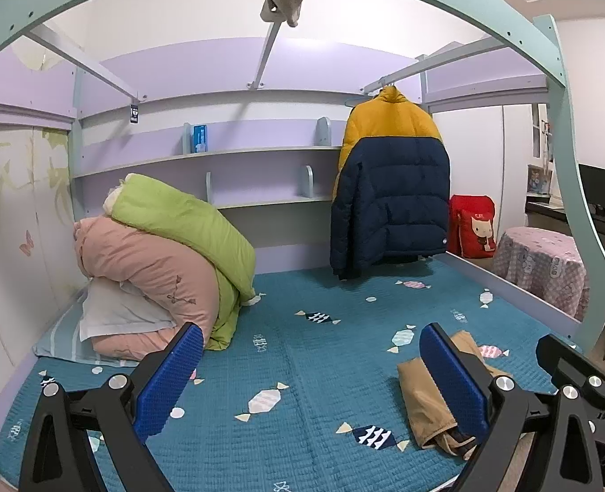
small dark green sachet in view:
Nope
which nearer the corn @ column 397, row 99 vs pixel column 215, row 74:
Corn not visible
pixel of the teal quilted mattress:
column 294, row 362
